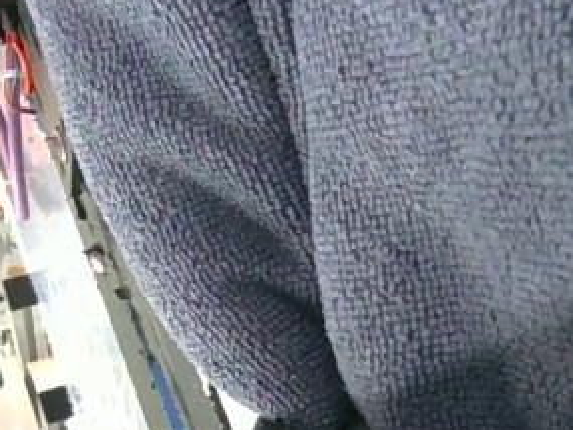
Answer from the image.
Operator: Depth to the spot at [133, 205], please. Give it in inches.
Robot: 5.0 in
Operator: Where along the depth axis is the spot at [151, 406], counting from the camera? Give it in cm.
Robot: 35.7 cm
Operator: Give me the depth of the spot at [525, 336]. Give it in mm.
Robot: 92 mm
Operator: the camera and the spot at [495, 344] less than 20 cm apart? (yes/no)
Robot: yes
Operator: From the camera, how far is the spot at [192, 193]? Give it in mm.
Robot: 127 mm
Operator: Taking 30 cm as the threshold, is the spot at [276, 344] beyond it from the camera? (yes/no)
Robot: no
